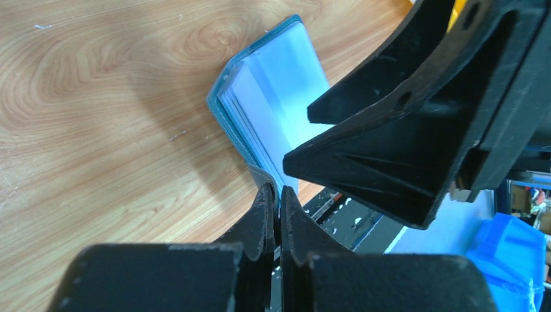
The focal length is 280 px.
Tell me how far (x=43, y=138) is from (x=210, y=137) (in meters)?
0.095

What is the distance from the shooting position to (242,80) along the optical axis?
17.7 centimetres

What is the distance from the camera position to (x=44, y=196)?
0.150m

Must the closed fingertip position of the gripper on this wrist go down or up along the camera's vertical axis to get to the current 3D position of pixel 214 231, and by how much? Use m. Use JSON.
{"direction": "down", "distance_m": 0.039}

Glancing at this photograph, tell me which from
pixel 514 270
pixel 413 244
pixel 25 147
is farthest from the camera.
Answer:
pixel 514 270

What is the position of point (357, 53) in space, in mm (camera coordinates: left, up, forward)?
(-83, 114, 304)

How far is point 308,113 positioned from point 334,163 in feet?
0.224

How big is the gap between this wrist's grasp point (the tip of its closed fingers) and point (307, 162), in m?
0.022

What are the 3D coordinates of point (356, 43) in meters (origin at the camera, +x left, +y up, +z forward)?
(-0.082, 0.125, 0.302)

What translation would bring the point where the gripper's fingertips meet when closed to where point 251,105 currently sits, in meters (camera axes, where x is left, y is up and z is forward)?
(0.017, 0.050, 0.025)

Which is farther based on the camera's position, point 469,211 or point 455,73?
point 469,211

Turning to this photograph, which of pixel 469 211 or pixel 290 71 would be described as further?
pixel 469 211

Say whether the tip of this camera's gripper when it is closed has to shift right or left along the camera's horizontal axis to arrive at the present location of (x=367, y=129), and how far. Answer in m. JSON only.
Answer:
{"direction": "right", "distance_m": 0.039}

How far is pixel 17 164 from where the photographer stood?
141 mm

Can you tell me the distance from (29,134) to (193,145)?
0.288 ft

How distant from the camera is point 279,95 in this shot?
0.758ft

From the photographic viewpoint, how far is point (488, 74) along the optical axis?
0.276 feet

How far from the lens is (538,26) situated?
0.073 meters

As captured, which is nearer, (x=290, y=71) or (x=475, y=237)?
(x=290, y=71)

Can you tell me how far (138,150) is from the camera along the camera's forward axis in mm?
177

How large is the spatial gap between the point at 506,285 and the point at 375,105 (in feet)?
2.264

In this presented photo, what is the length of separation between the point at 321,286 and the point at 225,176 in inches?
7.58

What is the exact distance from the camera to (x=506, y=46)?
0.253 feet

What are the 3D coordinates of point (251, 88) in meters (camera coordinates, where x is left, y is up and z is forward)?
(0.020, 0.049, 0.193)

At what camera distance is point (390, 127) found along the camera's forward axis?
118 mm

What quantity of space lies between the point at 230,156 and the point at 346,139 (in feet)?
0.374

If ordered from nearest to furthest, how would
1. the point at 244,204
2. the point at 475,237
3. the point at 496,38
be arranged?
the point at 496,38
the point at 244,204
the point at 475,237
